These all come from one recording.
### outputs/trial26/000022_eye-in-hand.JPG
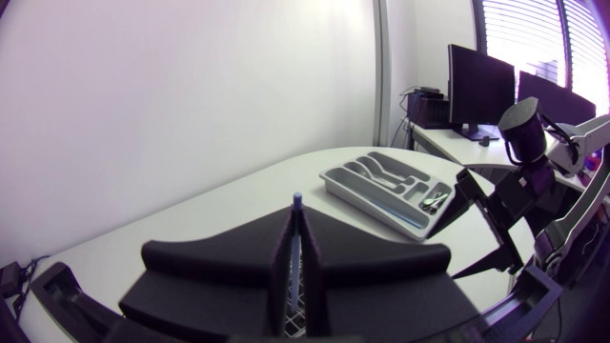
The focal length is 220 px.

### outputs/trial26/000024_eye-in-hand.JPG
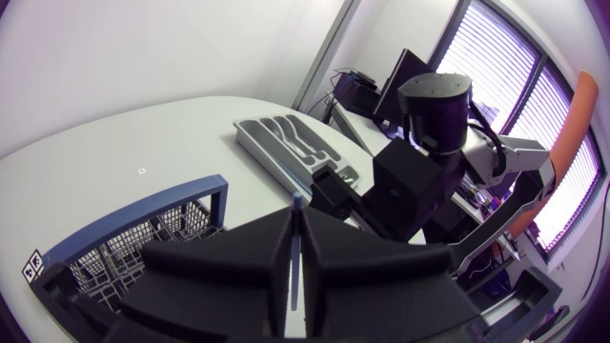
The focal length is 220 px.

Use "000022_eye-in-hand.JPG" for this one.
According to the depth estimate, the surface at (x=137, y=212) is 54 cm from the camera.
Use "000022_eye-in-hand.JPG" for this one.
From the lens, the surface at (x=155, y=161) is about 56 cm away.
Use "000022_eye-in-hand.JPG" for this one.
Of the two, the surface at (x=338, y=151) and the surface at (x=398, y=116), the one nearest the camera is the surface at (x=338, y=151).
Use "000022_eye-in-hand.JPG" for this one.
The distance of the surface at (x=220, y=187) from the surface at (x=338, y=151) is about 52 cm.
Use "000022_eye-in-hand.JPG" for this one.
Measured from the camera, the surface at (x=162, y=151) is 57 cm away.
